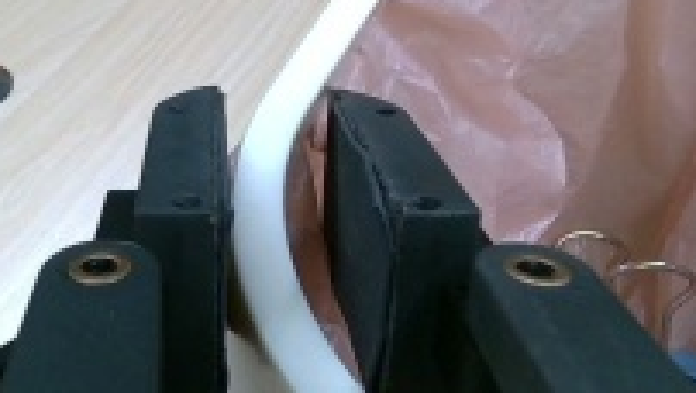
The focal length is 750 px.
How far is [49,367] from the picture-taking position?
2.27 inches

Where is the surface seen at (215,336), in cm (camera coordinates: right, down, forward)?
(-1.4, 1.4, 7.7)

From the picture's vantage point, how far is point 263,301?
0.265 ft

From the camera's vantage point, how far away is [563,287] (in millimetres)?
72

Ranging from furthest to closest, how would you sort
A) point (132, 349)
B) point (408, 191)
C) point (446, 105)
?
1. point (446, 105)
2. point (408, 191)
3. point (132, 349)

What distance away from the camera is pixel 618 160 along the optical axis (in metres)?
0.21

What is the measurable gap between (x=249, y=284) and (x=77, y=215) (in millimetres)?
386

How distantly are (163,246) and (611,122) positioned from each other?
154mm

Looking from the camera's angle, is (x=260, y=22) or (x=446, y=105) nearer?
(x=446, y=105)

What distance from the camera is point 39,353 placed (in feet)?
0.19

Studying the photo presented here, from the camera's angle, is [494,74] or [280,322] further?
[494,74]

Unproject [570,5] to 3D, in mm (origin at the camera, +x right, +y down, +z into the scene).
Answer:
(48, -43, 173)

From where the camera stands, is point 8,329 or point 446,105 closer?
point 446,105

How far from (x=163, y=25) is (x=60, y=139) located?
0.13 m

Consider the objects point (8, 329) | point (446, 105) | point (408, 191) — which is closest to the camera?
point (408, 191)

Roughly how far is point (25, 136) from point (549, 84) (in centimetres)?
38.5

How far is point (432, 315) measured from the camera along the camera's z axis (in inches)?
3.12

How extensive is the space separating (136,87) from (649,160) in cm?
37.2

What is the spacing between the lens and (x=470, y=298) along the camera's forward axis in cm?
7.4

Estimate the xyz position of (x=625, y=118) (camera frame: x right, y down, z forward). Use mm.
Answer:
(69, -20, 204)

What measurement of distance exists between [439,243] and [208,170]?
27mm

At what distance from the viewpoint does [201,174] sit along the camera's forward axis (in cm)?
8.4

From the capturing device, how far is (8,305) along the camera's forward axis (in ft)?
1.30
